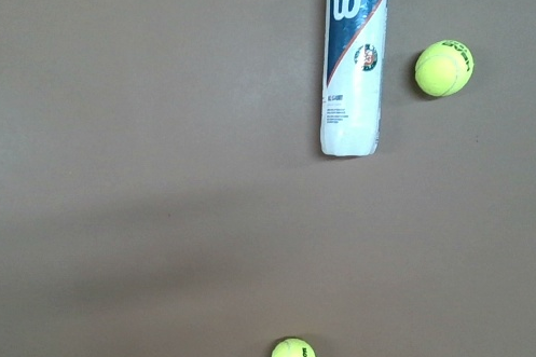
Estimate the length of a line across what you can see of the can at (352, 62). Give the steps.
Actual span ≈ 6.9 cm
Opposite edges: (323, 61), (381, 64)
Apparent span = √((381 − 323)² + (64 − 61)²) = 58 px
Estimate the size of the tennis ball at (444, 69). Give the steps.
Actual span ≈ 6.4 cm
Opposite edges: (432, 44), (455, 91)
Apparent span = √((455 − 432)² + (91 − 44)²) = 52 px
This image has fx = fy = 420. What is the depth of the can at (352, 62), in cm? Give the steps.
Depth = focal length × actual span / apparent span = 420 × 6.9 / 58 = 50.0 cm
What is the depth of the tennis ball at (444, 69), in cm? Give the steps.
Depth = focal length × actual span / apparent span = 420 × 6.4 / 52 = 51.7 cm
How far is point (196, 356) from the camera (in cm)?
66.6
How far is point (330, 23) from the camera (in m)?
0.504
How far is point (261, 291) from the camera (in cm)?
63.8
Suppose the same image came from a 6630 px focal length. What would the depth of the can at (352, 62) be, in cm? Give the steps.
Depth = focal length × actual span / apparent span = 6630 × 6.9 / 58 = 788.7 cm
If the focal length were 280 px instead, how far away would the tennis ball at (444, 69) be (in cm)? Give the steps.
Depth = focal length × actual span / apparent span = 280 × 6.4 / 52 = 34.5 cm
